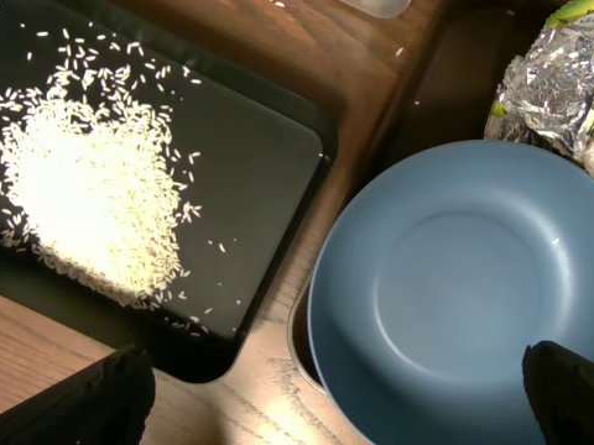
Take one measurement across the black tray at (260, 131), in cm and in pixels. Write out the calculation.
Real span ≈ 19.9 cm
Opposite edges: (33, 308), (163, 31)
Span in pixels = √((163 - 33)² + (308 - 31)²) = 306 px
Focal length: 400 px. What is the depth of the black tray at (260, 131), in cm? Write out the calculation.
Depth = focal length · real span / span in pixels = 400 · 19.9 / 306 = 26.0 cm
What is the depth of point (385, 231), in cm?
26.5
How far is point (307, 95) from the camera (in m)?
0.272
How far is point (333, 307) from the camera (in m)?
0.256
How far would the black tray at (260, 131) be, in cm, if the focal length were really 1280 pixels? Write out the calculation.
Depth = focal length · real span / span in pixels = 1280 · 19.9 / 306 = 83.2 cm
